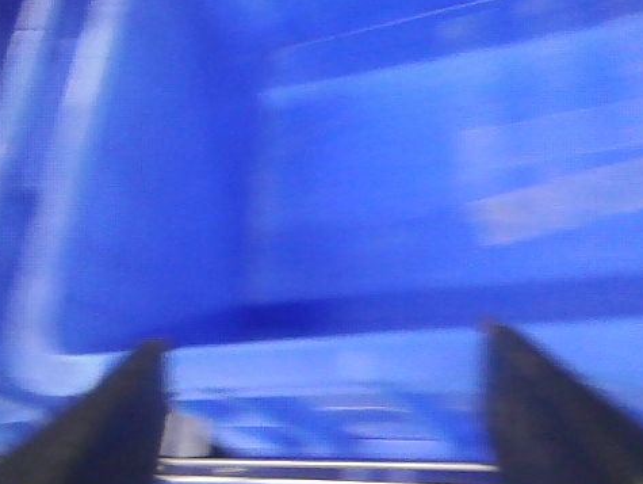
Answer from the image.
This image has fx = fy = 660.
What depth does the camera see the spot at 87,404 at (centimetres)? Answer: 9.2 centimetres
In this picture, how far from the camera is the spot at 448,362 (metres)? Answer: 0.188 metres
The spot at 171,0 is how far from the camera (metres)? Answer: 0.380 metres
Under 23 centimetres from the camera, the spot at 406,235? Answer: no
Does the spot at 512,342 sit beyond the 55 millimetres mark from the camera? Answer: yes
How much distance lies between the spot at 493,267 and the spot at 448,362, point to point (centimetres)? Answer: 18.7 centimetres
